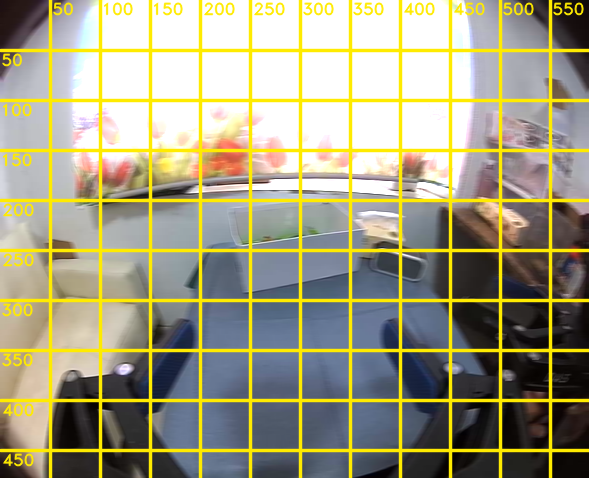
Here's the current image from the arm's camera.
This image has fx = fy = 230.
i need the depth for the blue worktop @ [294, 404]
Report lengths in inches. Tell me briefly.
11.1 inches, roughly.
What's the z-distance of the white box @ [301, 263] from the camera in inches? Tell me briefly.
Roughly 19.2 inches.
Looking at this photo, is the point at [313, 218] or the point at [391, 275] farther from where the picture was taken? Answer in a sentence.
That would be the point at [313, 218].
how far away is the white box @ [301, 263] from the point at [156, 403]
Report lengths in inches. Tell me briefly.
About 17.1 inches, straight-line.
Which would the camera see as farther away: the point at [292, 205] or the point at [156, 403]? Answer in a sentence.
The point at [292, 205] is farther.
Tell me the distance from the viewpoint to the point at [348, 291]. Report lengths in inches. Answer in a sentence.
It's roughly 19.6 inches from the lens.
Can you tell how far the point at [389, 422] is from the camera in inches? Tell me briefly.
Estimated at 9.7 inches.
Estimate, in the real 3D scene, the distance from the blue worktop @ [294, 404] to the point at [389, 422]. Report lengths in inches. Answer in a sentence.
The distance is about 5.9 inches.
